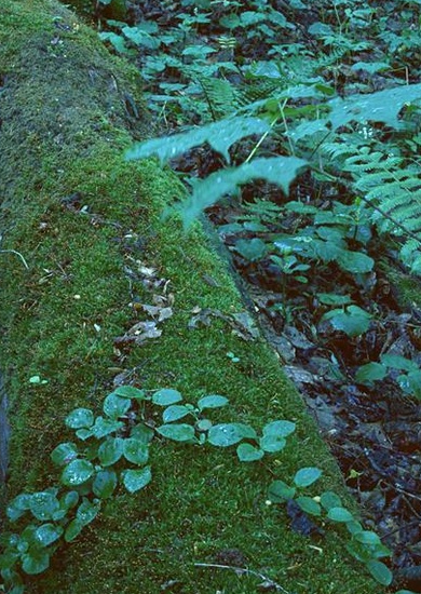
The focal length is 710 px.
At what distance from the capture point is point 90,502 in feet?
5.88

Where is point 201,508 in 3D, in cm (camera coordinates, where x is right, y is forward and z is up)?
(-2, 175, -50)

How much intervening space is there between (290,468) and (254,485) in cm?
13

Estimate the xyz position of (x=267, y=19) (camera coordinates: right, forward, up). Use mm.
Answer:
(474, 5747, 2315)

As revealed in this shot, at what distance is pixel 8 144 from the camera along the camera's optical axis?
116 inches

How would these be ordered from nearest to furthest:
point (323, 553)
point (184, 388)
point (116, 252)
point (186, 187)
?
point (323, 553) → point (184, 388) → point (116, 252) → point (186, 187)

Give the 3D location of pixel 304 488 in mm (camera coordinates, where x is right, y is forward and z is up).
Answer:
(237, 1849, -480)

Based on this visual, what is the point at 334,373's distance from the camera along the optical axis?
290cm

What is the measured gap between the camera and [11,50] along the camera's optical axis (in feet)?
10.7

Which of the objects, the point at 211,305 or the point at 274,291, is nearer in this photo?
the point at 211,305

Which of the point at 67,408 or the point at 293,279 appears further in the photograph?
the point at 293,279

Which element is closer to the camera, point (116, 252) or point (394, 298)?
point (116, 252)

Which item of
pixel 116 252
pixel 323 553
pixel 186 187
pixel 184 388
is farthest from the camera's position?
pixel 186 187

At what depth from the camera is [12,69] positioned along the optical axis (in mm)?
3166

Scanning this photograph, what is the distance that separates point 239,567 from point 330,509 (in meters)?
0.28

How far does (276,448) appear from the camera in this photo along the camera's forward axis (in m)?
1.84

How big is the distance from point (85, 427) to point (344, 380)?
1.30 m

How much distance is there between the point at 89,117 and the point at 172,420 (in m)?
1.56

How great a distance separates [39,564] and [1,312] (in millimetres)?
988

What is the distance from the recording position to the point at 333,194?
4026 millimetres

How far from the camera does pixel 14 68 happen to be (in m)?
3.17

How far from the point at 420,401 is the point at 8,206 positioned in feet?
5.78

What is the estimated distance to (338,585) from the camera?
5.36 feet
